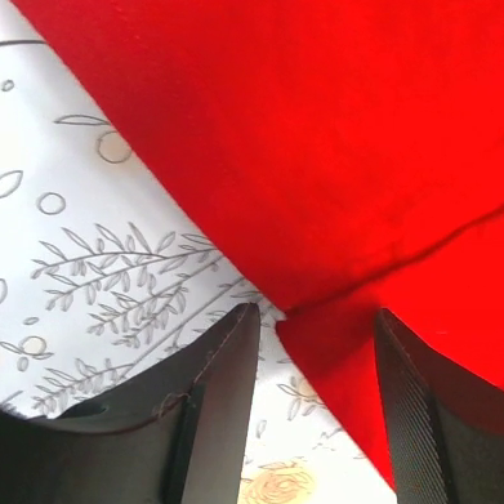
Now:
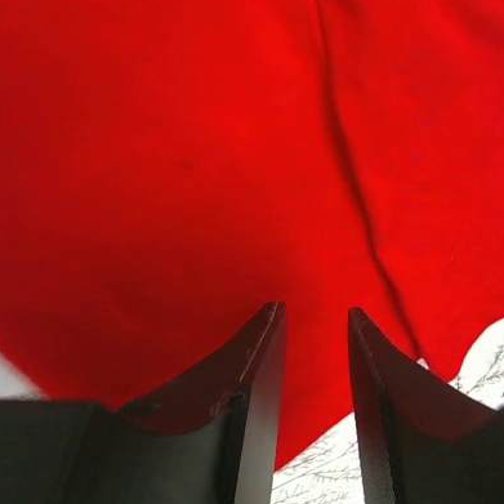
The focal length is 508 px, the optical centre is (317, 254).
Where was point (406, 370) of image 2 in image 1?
on the gripper
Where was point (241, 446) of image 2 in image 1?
on the gripper
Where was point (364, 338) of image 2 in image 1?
on the gripper
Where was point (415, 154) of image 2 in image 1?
out of view
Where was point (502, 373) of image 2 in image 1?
out of view
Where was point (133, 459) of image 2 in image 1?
on the gripper
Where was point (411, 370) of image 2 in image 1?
on the gripper
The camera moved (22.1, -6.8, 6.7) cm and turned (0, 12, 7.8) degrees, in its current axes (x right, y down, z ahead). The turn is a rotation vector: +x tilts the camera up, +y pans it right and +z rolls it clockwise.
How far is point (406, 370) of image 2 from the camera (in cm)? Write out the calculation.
Same point in image 1: it moves with the camera, so can't triangulate
Depth by eye ≈ 9.4 cm
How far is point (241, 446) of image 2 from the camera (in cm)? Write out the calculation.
Same point in image 1: it moves with the camera, so can't triangulate
Depth by eye ≈ 6.5 cm
